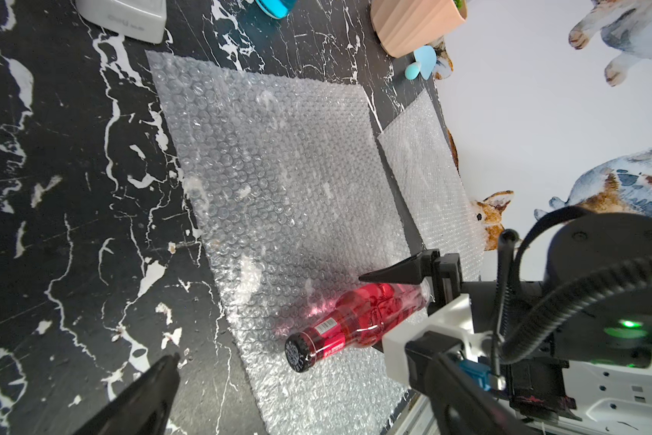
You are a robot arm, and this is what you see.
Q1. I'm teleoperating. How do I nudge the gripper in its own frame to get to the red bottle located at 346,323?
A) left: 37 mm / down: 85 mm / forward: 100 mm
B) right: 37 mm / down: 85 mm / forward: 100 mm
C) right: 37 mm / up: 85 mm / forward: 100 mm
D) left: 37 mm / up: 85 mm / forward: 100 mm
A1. B) right: 37 mm / down: 85 mm / forward: 100 mm

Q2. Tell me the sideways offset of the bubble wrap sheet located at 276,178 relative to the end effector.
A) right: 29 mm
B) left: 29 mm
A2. B) left: 29 mm

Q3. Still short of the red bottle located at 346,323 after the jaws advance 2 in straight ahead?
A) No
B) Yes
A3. B) Yes

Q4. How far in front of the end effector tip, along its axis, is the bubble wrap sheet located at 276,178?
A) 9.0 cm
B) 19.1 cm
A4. B) 19.1 cm

